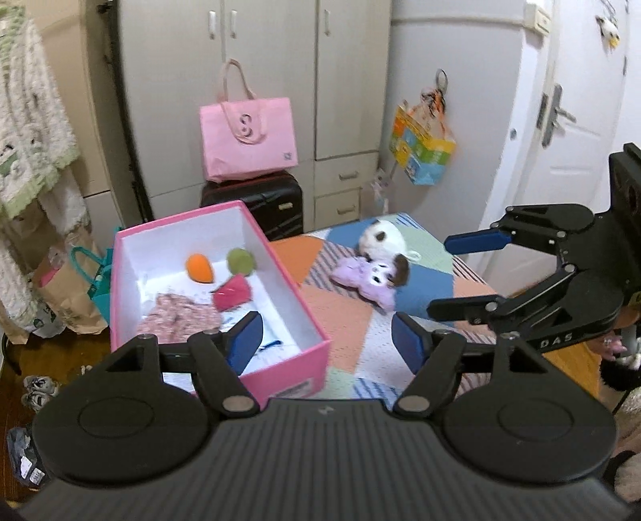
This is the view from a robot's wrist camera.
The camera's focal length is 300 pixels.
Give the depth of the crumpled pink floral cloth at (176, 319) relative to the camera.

29.9 cm

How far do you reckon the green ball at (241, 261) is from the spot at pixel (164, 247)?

12.8 cm

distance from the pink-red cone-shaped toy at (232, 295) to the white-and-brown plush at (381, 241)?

23.7 cm

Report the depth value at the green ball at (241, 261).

45.3 cm

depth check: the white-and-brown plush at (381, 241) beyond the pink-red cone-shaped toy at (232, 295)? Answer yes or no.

Yes

